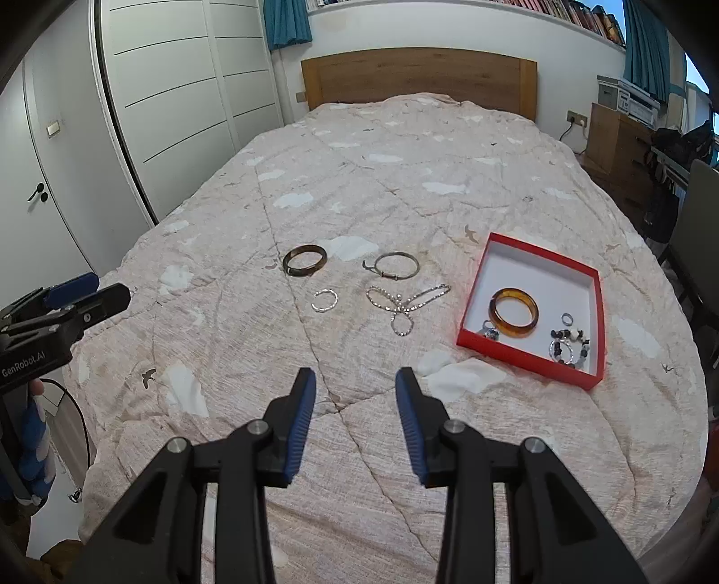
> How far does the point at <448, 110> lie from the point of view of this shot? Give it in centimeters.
Its depth is about 112.0 cm.
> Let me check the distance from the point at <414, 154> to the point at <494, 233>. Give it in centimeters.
54.8 cm or so.
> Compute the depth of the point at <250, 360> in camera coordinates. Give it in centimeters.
Roughly 34.9 cm from the viewpoint.
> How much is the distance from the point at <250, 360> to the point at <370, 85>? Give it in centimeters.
My estimate is 186.0 cm.
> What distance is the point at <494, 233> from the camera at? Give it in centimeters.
I'd estimate 39.7 cm.
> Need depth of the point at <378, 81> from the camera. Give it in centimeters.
I'd say 136.9 cm.
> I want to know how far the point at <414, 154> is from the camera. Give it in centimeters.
That's 79.8 cm.
